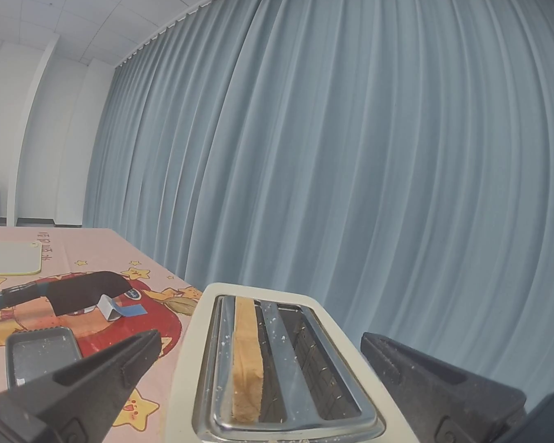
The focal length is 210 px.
Compare the depth of the spot at (287, 170) and the spot at (86, 324); which is closer to the camera? Return JSON.
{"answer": "spot at (86, 324)"}
Compare the depth of the spot at (158, 249) and the spot at (245, 42); which is closer to the camera? Return JSON.
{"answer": "spot at (245, 42)"}
Compare the depth of the spot at (177, 171) and the spot at (325, 180); which is closer to the camera? Return JSON.
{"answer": "spot at (325, 180)"}
Give me the depth of the spot at (304, 177). (in metres) Return JSON.
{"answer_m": 0.912}
distance from the spot at (287, 170) to the spot at (245, 42) (metres)? Return JSON.
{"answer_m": 0.943}
Estimate how far the spot at (86, 324) lies from the spot at (177, 171) in the physical scene. (in metres) Return JSON.
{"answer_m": 1.290}
